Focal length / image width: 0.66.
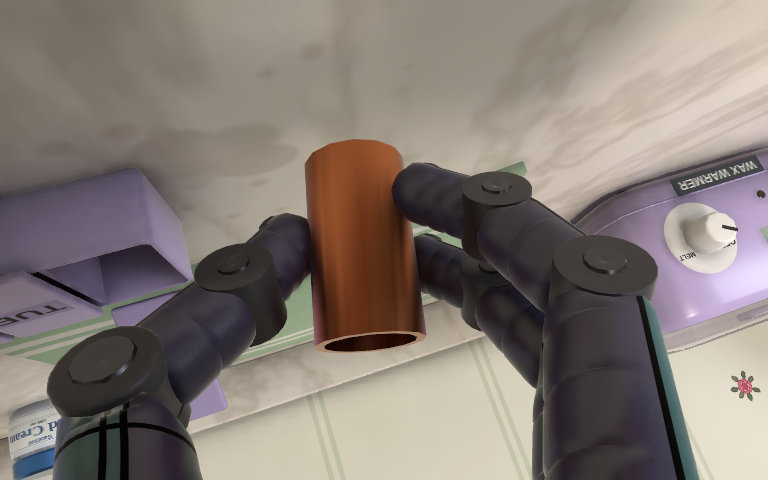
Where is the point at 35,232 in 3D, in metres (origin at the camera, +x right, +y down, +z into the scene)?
(-0.093, -0.002, 0.137)

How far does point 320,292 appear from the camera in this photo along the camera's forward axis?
83 millimetres

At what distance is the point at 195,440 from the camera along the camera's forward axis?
0.502 m

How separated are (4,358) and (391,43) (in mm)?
265

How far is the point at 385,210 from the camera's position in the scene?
0.086 m

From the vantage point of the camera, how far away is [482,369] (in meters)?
0.548

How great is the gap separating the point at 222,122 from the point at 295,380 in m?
0.414

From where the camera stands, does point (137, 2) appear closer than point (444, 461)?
Yes

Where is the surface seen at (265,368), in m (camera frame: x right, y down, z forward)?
(-0.119, 0.129, 0.516)

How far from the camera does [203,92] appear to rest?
0.127 meters

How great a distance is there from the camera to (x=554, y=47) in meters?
0.160

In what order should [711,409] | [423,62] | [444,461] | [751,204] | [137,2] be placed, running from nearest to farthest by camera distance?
[137,2] < [423,62] < [751,204] < [444,461] < [711,409]

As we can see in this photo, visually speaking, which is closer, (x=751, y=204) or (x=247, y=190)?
(x=247, y=190)

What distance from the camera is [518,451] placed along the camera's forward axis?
0.523 meters

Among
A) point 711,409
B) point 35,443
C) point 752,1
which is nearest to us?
point 752,1

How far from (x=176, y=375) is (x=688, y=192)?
365mm

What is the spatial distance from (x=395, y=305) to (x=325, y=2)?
0.072m

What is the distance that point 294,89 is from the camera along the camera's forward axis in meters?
0.138

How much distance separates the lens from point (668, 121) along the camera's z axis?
0.258 m

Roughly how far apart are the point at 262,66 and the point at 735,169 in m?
0.355

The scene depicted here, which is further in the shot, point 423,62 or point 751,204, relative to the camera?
point 751,204

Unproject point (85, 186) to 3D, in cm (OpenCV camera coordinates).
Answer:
(-8.3, -1.5, 14.2)
